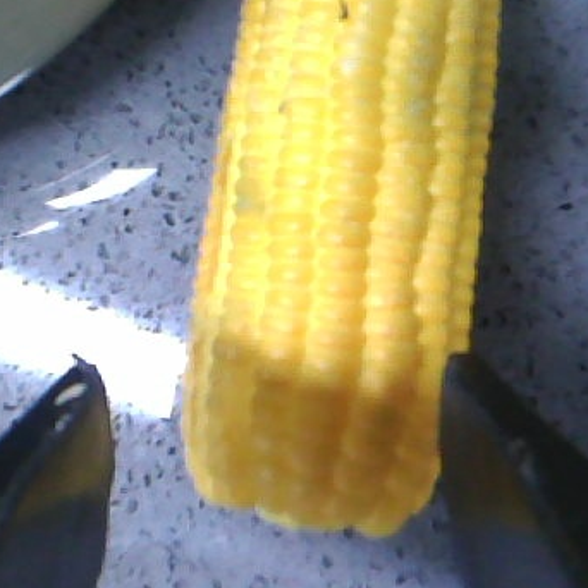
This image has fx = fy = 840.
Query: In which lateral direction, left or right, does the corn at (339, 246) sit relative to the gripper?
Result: I'm going with right.
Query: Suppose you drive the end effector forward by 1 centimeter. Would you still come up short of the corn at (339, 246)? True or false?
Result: True.
